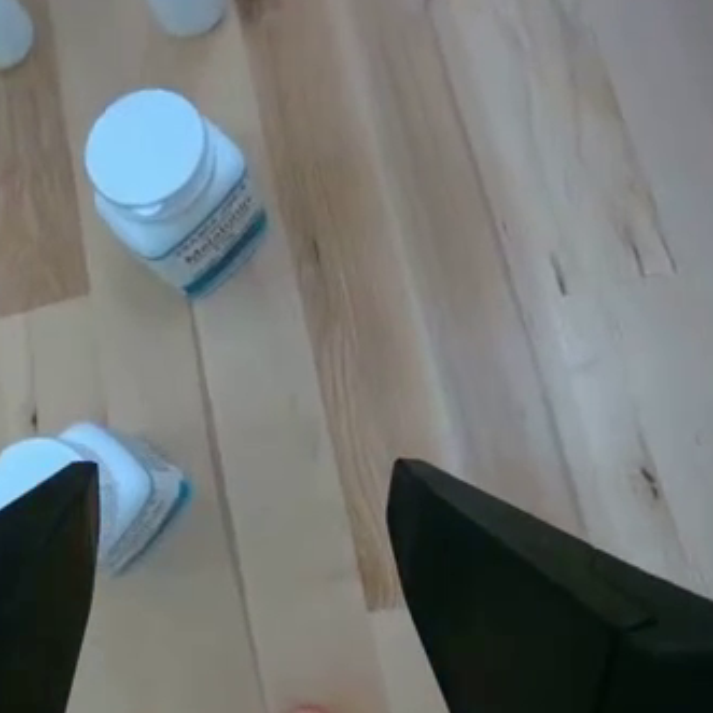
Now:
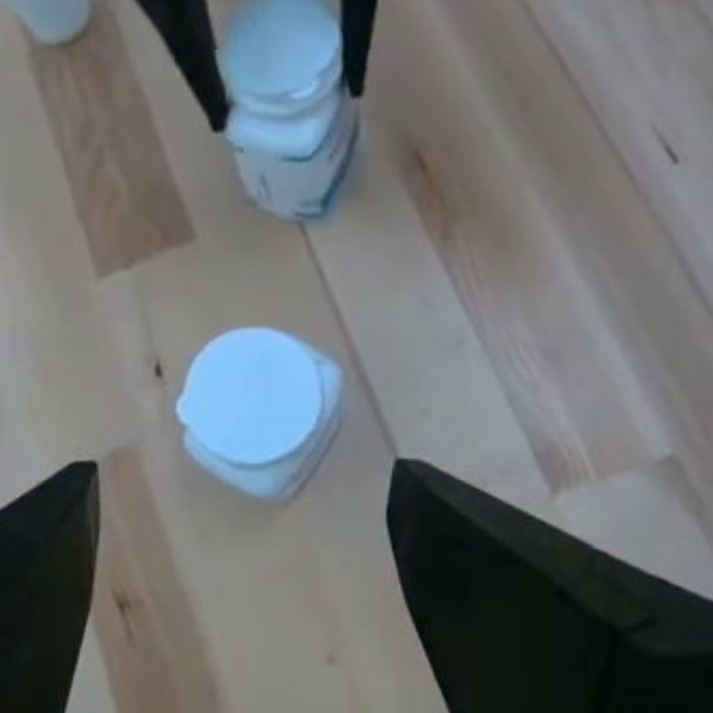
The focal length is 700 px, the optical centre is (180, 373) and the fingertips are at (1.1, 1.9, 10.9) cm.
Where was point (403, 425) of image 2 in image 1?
[244, 518]
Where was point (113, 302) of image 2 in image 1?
[5, 344]
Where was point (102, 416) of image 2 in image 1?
out of view
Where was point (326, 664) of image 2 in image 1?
out of view
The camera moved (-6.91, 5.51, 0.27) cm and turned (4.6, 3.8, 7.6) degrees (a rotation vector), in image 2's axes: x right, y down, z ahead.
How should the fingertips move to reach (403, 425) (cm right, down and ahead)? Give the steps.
Match in image 1: (244, 518)
Lens distortion: small
Without the rotation = (244, 518) rotated by (-4.6, -3.8, -7.6) degrees = (221, 570)
Shift in x = 221 - 403 = -182 px
Pixels from centre = 221 - 180 = 41 px
Depth = (focal length × move right - pixels from centre × move ahead) / shift = (700 × (-6.91) - 41 × 0.27) / (-182) = (-4837 - 11.07) / (-182) = -4848.07 / (-182) = 26.6 cm
Right of the camera = (x - centre x) × depth / focal length = (403 - 180) × 26.6 / 700 = 8.5 cm
Down from the camera = (y - centre y) × depth / focal length = (425 - 373) × 26.6 / 700 = 2.0 cm
From the fingertips = (right, down, depth) - fingertips = (8.5, 2.0, 26.6) - (1.1, 1.9, 10.9) = (7.4, 0.1, 15.7) cm
Is that point where the fingertips would close? no
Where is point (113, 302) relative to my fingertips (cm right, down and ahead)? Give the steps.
Match in image 1: (5, 344)
Lens distortion: small
Without the rotation = (5, 344) rotated by (-4.6, -3.8, -7.6) degrees = (-44, 427)
Shift in x = -44 - 113 = -157 px
Pixels from centre = -44 - 180 = -224 px
Depth = (focal length × move right - pixels from centre × move ahead) / shift = (700 × (-6.91) - (-224) × 0.27) / (-157) = (-4837 - (-60.48)) / (-157) = -4776.52 / (-157) = 30.4 cm
Right of the camera = (x - centre x) × depth / focal length = (113 - 180) × 30.4 / 700 = -2.9 cm
Down from the camera = (y - centre y) × depth / focal length = (302 - 373) × 30.4 / 700 = -3.1 cm
From the fingertips = (right, down, depth) - fingertips = (-2.9, -3.1, 30.4) - (1.1, 1.9, 10.9) = (-4.0, -5.0, 19.5) cm
Is that point where the fingertips would close? no
